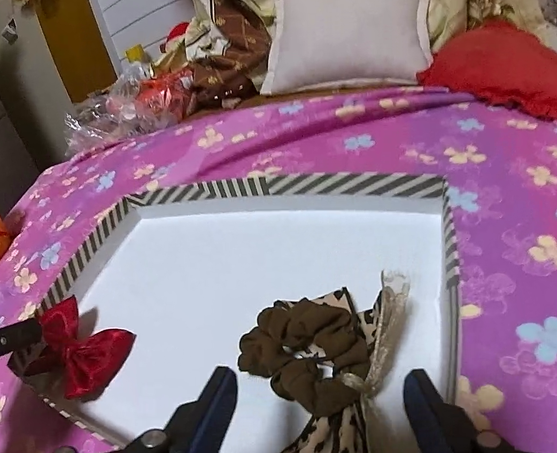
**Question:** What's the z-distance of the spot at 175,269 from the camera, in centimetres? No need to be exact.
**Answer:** 27 centimetres

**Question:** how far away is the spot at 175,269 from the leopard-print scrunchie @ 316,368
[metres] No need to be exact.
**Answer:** 0.17 metres

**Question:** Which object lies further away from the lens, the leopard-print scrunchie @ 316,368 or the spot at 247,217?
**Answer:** the spot at 247,217

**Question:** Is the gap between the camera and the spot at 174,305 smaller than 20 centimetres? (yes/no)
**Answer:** no

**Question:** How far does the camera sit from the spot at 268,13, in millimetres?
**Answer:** 790 millimetres

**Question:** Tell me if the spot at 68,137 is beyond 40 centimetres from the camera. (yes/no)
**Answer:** yes

